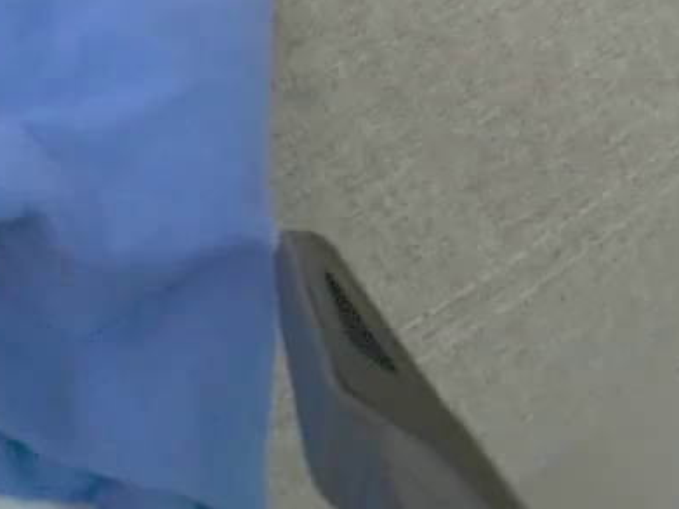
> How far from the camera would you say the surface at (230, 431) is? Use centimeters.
12.2 cm
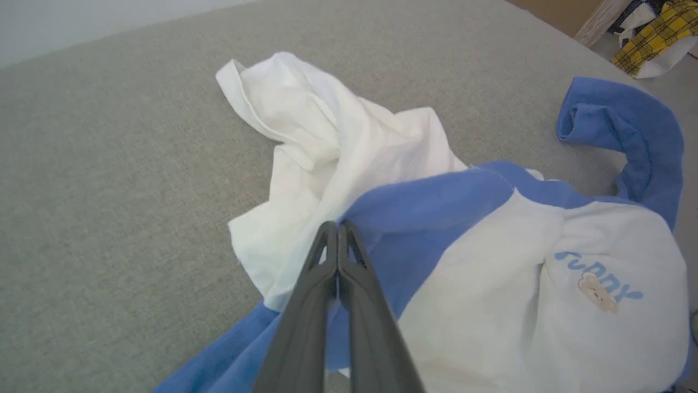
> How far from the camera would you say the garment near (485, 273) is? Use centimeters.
15.3 cm
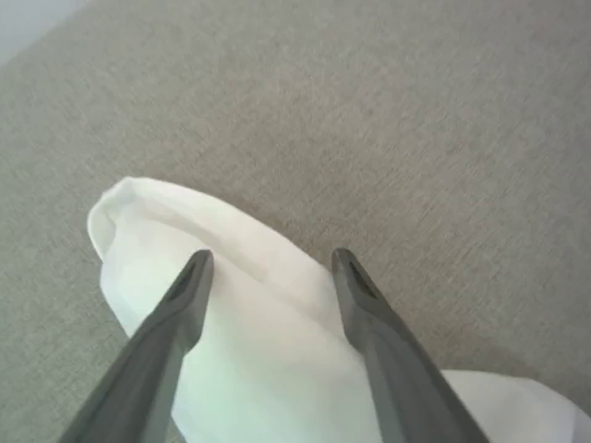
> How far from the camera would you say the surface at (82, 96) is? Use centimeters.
19.0 cm
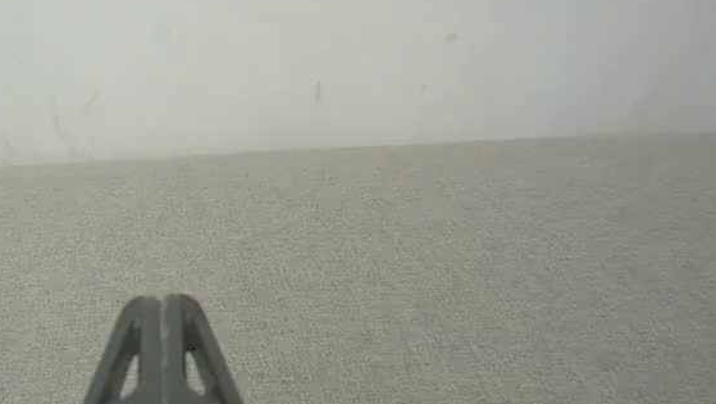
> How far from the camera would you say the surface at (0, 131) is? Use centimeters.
57.8 cm
